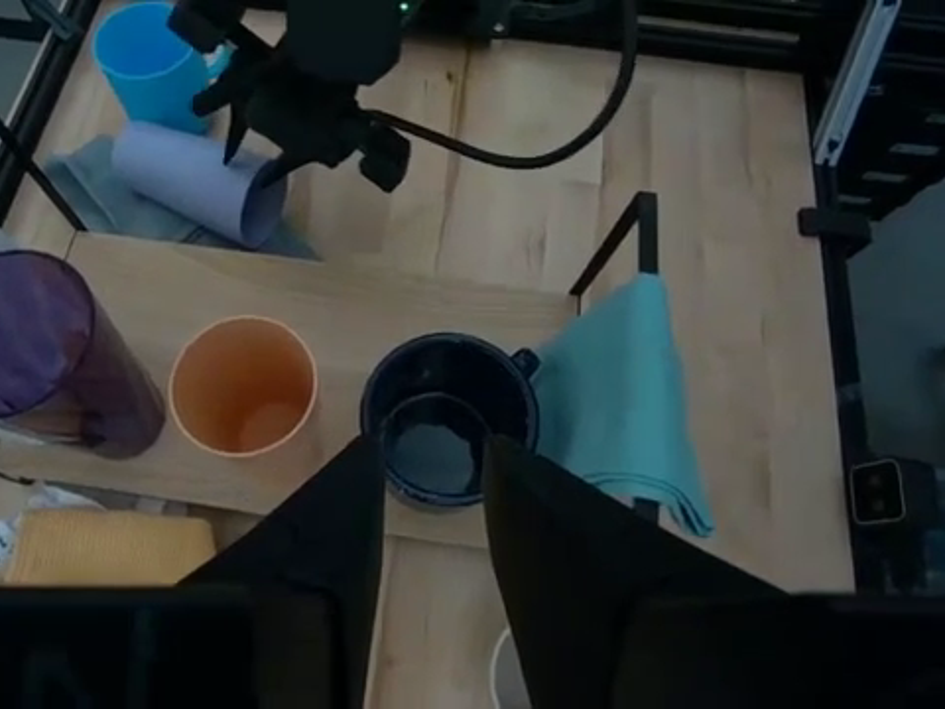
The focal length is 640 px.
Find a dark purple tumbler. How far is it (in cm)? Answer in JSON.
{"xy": [24, 365], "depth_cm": 36.1}
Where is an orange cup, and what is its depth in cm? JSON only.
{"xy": [245, 371], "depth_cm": 38.8}
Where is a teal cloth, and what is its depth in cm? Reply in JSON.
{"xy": [607, 381], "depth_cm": 34.7}
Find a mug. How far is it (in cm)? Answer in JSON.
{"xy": [156, 81], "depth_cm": 52.3}
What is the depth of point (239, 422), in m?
0.431
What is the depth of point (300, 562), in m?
0.063
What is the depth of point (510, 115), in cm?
61.8
